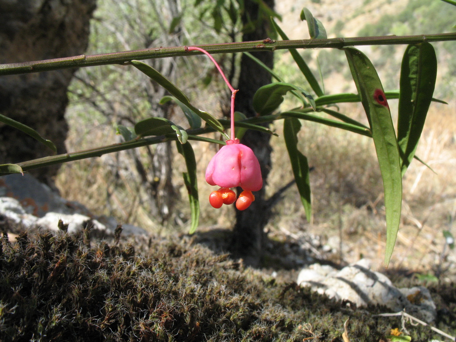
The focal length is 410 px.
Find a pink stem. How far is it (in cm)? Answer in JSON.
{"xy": [227, 84], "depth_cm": 8.5}
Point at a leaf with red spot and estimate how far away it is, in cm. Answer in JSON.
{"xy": [380, 138], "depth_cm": 9.6}
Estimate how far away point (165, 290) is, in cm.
11.5
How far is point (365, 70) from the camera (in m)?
0.10
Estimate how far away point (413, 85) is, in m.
0.10
